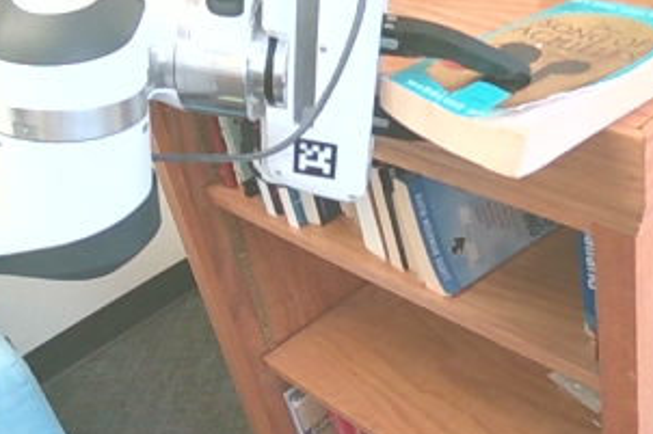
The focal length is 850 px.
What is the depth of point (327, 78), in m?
0.559
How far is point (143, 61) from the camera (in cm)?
49.6
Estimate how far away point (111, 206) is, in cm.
50.6
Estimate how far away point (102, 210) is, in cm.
50.3
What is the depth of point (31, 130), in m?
0.467
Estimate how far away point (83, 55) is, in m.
0.456
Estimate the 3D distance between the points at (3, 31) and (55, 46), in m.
0.029
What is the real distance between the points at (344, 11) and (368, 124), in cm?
8.4
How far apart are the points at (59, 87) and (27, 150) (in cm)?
4.4
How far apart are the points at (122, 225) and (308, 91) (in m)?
0.149
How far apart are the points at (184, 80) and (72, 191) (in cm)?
10.3
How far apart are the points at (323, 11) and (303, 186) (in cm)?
13.9
